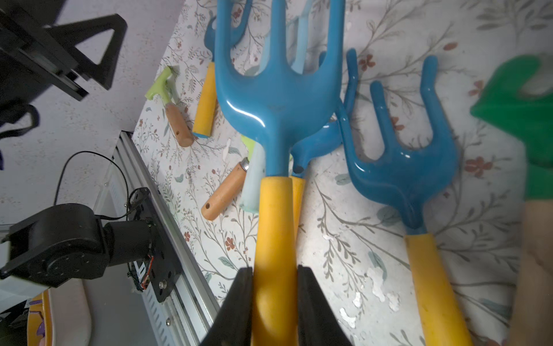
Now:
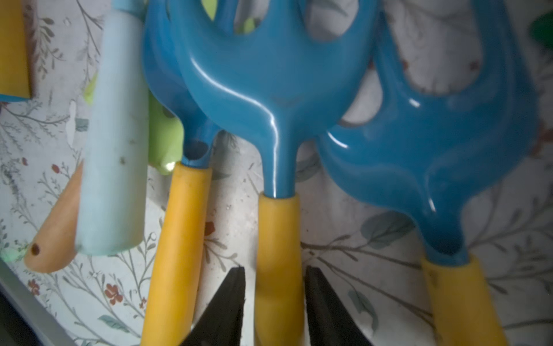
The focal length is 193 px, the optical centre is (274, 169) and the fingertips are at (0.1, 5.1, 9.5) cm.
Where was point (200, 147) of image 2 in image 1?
[299, 168]
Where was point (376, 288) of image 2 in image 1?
[385, 251]
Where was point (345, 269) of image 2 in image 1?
[367, 238]
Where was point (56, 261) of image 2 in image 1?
[213, 214]
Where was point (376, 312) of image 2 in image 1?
[385, 268]
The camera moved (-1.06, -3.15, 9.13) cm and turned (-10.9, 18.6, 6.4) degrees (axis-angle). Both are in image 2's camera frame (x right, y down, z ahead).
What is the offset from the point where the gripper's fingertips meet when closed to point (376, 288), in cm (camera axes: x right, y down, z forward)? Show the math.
In image 1: (385, 251)
Lens distortion: small
Without the rotation = (385, 251) rotated by (10.9, -18.6, -6.4) degrees = (314, 196)
Shift in y = 196 - 288 = -92 px
Pixels from centre = 196 - 169 = 27 px
Depth = (focal length × move down - pixels from centre × move ahead) / shift = (193 × (-3.15) - 27 × 9.13) / (-92) = (-607.95 - 246.51) / (-92) = -854.46 / (-92) = 9.3 cm
Right of the camera ≈ 4.9 cm
Down from the camera ≈ 5.4 cm
Offset = (right, down, depth) - fingertips = (4.9, 5.4, 9.3) - (0.1, 5.1, 9.5) = (4.8, 0.3, -0.2) cm
Would closing now pinch that exact spot? maybe
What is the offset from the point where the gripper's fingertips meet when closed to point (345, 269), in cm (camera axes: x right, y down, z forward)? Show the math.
In image 1: (367, 238)
Lens distortion: small
Without the rotation = (367, 238) rotated by (10.9, -18.6, -6.4) degrees = (300, 188)
Shift in y = 188 - 269 = -81 px
Pixels from centre = 188 - 169 = 19 px
Depth = (focal length × move down - pixels from centre × move ahead) / shift = (193 × (-3.15) - 19 × 9.13) / (-81) = (-607.95 - 173.47) / (-81) = -781.42 / (-81) = 9.6 cm
Right of the camera ≈ 3.6 cm
Down from the camera ≈ 4.7 cm
Offset = (right, down, depth) - fingertips = (3.6, 4.7, 9.6) - (0.1, 5.1, 9.5) = (3.5, -0.4, 0.1) cm
Would closing now pinch that exact spot? maybe
